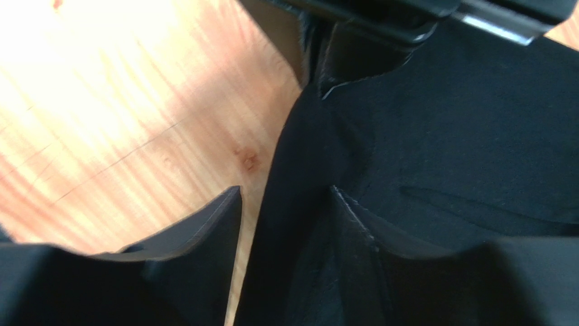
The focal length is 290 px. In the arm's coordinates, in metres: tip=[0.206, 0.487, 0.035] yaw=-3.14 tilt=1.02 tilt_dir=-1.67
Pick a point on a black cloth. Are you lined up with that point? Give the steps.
Black cloth: pixel (443, 138)
Going straight down, the gripper lands at: (280, 195)
Error right in the image ≈ 0.099 m
Error up in the image ≈ 0.034 m
Image right, in the arm's axes = (cos(yaw), sin(yaw)) = (cos(-3.14), sin(-3.14)) = (-1.000, -0.002)
Image up, in the arm's axes = (-sin(yaw), cos(yaw)) = (0.002, -1.000)
Move = error right × image right + error up × image up = 0.099 × (-1.000, -0.002) + 0.034 × (0.002, -1.000) = (-0.099, -0.034) m
Goal = tip + move = (0.206, 0.487) + (-0.099, -0.034) = (0.107, 0.453) m
Length of the move = √((-0.099)² + (-0.034)²) = 0.105 m
Lined up (within 0.02 m)? 0.105 ≥ 0.02, so no
